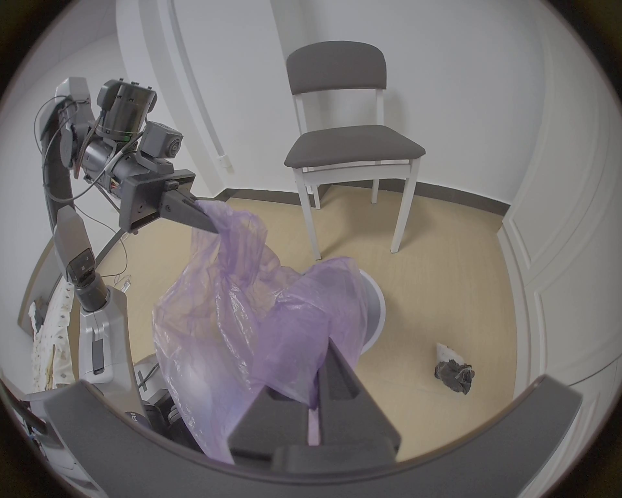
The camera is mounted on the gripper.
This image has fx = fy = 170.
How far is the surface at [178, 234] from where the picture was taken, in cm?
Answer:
About 109.0 cm.
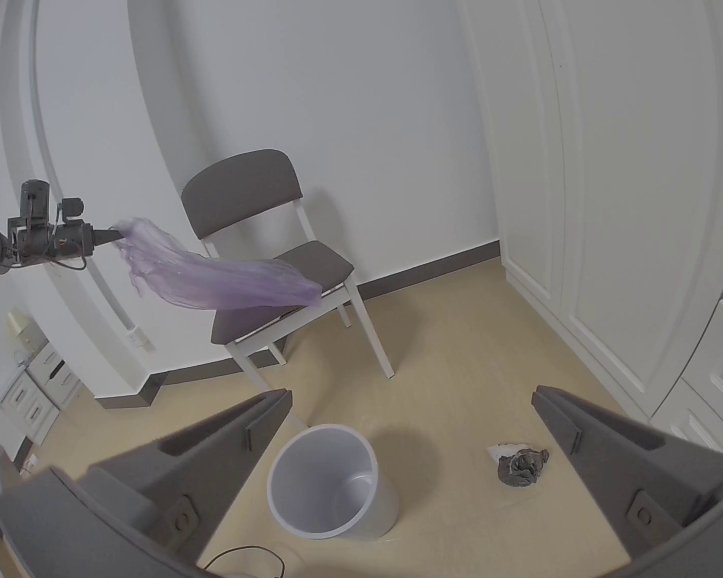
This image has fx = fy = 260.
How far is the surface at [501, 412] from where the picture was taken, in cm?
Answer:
About 62.1 cm.
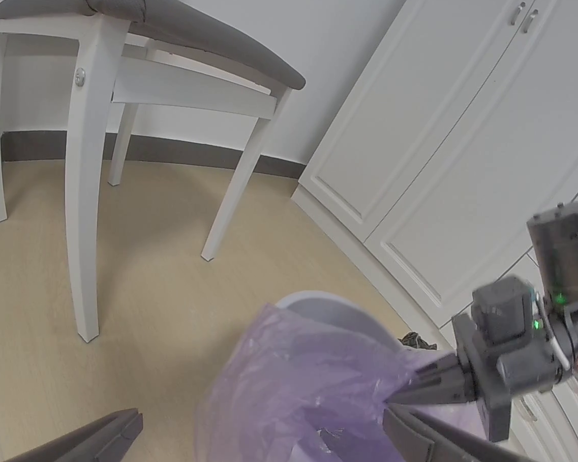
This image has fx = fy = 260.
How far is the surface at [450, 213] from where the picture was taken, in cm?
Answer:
About 77.1 cm.
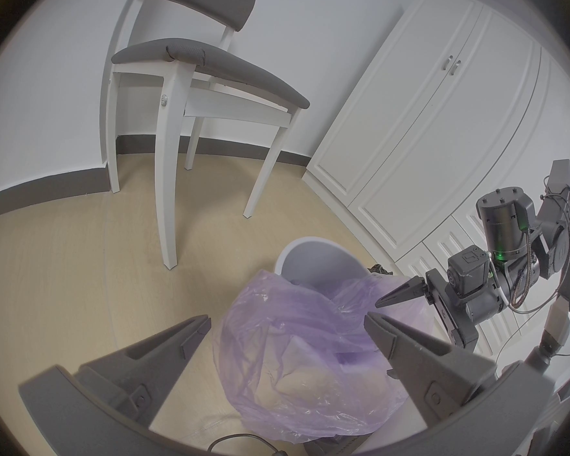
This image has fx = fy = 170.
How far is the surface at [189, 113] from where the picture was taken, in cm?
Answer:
About 17.7 cm.
